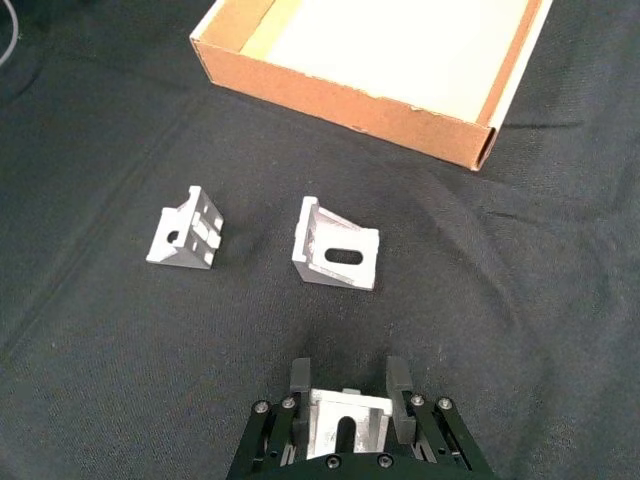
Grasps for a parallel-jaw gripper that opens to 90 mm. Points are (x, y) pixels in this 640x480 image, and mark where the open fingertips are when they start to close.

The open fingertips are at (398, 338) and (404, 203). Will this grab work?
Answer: No

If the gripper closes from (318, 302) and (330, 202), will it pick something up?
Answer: Yes

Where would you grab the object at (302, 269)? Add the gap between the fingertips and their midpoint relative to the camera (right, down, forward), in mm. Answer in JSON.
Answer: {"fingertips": [[321, 306], [329, 199]], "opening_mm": 64, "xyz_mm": [4, 5, 222]}

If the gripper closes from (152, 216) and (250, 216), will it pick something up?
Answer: Yes

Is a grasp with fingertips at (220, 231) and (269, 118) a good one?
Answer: No

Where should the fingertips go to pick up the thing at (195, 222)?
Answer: [[169, 291], [211, 182]]

